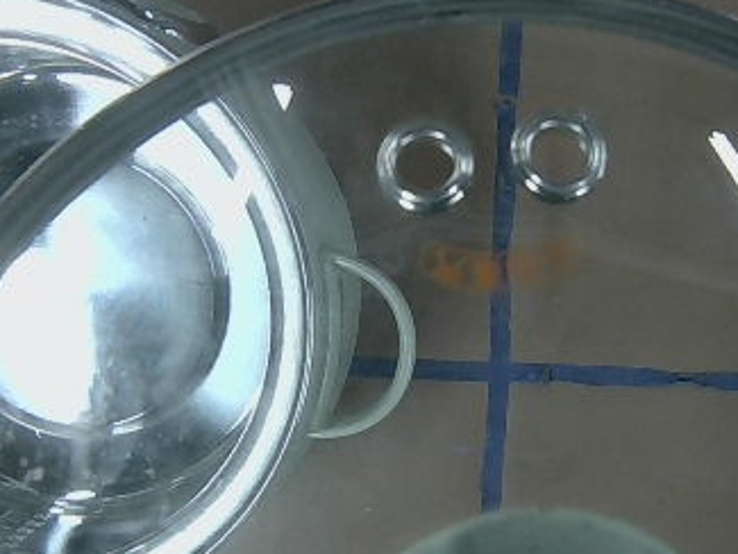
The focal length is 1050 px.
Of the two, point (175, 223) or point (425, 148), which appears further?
point (425, 148)

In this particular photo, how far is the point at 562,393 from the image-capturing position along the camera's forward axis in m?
0.512

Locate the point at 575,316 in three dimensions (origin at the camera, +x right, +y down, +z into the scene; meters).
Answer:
(0.101, 0.019, 0.507)

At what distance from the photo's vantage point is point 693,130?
1.536ft

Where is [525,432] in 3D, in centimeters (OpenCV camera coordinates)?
(7.8, 7.8, 51.6)

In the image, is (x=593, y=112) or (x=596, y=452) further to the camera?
(x=596, y=452)

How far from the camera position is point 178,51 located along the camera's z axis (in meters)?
0.405

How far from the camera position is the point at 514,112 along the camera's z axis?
489 mm

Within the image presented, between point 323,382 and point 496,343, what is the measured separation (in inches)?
4.89

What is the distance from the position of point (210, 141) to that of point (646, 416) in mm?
255

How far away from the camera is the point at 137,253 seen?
468 mm

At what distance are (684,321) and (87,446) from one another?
0.284 m

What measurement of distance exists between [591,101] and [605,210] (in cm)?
5.2

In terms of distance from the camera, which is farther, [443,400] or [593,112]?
[443,400]

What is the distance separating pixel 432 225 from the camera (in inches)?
19.94

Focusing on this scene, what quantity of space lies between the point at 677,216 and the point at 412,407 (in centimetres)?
16.0

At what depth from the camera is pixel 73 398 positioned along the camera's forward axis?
0.478 meters

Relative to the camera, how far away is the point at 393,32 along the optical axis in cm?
21.1

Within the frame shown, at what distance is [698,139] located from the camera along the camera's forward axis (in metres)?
0.471

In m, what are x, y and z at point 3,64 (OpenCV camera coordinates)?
(-0.147, -0.085, 0.449)

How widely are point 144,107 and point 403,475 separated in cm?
34.7
